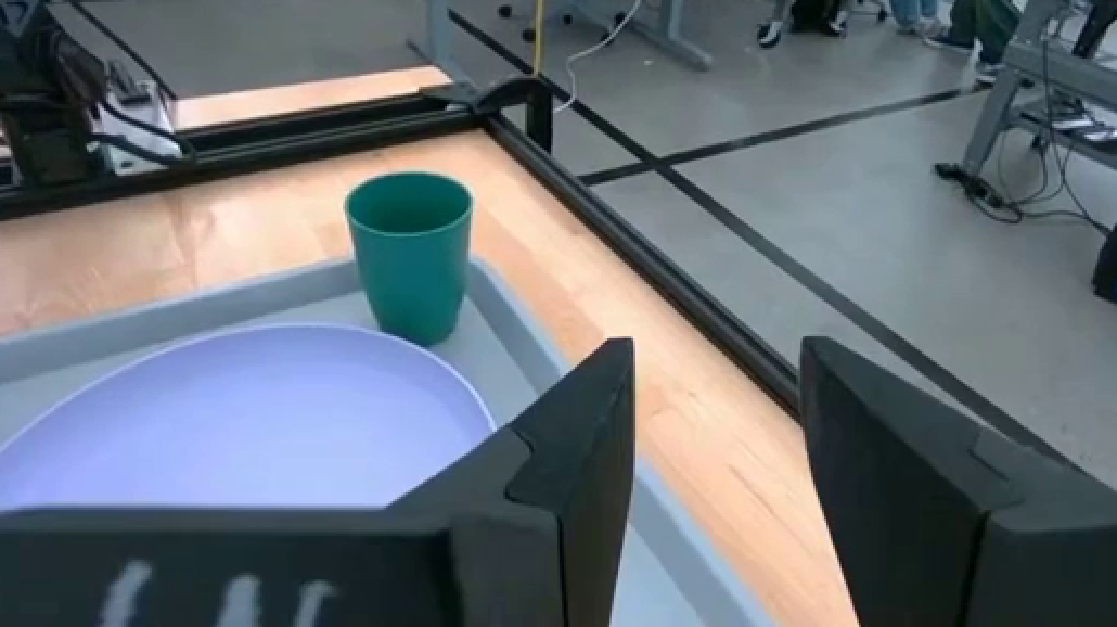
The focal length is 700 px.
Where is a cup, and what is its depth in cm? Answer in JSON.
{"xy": [411, 207], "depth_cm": 48.2}
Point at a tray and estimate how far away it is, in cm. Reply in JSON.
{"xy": [679, 591], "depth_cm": 36.0}
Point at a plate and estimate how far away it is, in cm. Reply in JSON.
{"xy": [276, 415], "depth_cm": 41.5}
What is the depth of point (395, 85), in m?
0.81
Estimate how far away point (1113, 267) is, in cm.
202.3
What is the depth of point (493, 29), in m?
3.44
